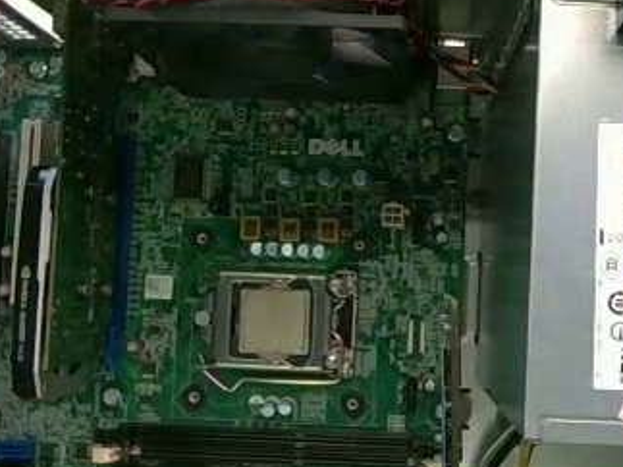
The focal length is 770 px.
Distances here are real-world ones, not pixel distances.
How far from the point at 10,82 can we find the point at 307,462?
231 millimetres

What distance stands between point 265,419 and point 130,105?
6.42 inches

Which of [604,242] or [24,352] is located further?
[24,352]

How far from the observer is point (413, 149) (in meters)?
0.364

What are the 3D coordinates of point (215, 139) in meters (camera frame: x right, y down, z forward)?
(-0.045, -0.045, 0.376)

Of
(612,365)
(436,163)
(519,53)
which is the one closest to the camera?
(612,365)

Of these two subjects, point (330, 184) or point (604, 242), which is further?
point (330, 184)

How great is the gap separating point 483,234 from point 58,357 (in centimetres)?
19.0

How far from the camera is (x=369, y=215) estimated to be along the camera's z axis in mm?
364

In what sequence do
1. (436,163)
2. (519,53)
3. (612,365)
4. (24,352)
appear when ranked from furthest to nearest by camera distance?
1. (436,163)
2. (24,352)
3. (519,53)
4. (612,365)

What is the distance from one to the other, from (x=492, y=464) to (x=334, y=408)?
0.078 meters

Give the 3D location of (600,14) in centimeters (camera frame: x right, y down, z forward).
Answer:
(8.5, -6.5, 22.0)

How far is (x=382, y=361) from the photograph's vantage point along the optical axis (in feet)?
1.175

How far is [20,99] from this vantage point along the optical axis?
389 millimetres

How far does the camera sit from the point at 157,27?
24.8 centimetres

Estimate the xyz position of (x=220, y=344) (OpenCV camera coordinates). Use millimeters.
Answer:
(-41, 52, 363)

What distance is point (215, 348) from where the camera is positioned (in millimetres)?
363

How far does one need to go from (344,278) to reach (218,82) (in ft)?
0.357

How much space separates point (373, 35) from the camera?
0.255 meters

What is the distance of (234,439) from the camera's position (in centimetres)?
35.8

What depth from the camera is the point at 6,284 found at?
371 millimetres

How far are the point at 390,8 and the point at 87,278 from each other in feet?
0.587

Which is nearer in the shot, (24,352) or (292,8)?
(292,8)
